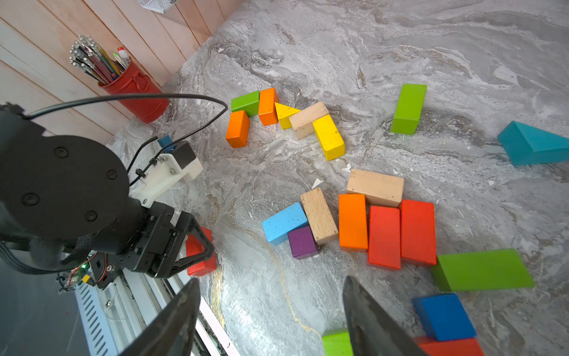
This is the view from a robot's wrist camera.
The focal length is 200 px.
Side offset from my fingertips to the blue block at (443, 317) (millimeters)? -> Right: 149 millimeters
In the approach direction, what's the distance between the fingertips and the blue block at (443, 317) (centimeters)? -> Approximately 4.3 centimeters
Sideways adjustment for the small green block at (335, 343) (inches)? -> Right: 2.4 inches
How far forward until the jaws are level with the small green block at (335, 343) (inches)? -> Approximately 1.7 inches
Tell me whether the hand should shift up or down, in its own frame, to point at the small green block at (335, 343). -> Down
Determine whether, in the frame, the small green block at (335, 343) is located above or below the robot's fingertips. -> Below
